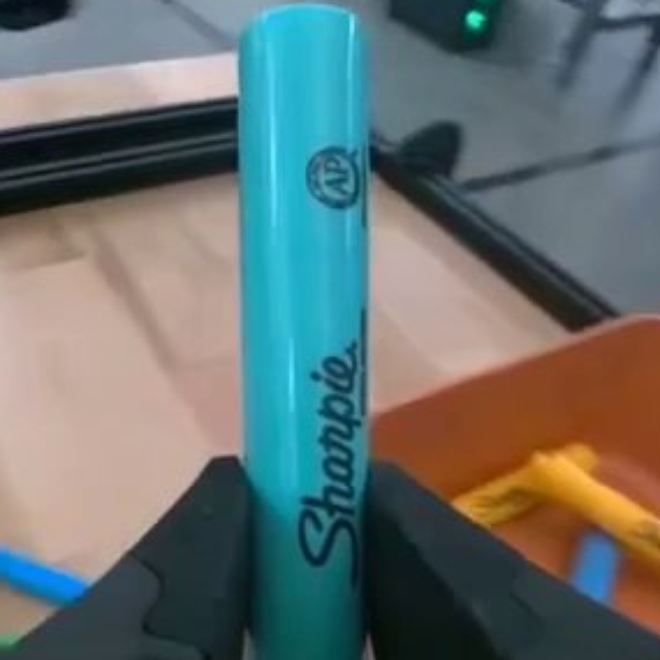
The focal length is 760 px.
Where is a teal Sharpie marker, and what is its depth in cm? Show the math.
Location: (327, 371)
Opposite edges: (244, 402), (367, 402)
Apparent size = 367 - 244 = 123 px
Real size ~ 1.8 cm
Distance from the camera = focal length * real size / apparent size = 760 * 1.8 / 123 = 11.1 cm
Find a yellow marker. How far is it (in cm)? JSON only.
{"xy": [552, 475], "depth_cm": 33.2}
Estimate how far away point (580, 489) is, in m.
0.33
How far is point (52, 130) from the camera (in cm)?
50.6
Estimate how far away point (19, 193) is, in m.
0.47
